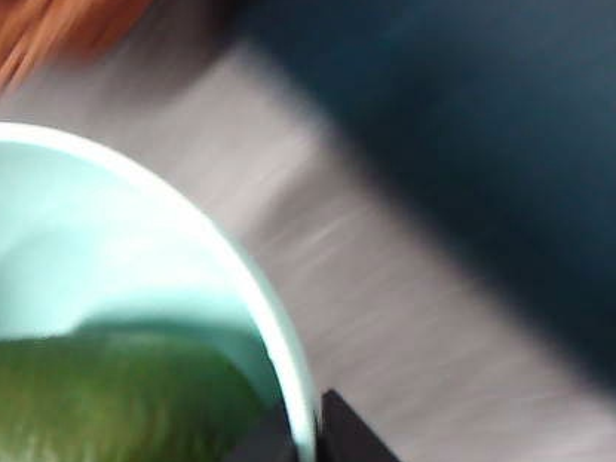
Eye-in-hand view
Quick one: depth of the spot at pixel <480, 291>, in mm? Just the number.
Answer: 213
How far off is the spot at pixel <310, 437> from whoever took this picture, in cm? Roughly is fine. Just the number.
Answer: 10
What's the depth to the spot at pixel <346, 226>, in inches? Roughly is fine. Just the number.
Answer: 9
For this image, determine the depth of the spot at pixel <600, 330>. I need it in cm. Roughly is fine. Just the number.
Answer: 20
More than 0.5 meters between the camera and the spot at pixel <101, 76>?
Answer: no
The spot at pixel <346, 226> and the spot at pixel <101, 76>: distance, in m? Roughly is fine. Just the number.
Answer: 0.11
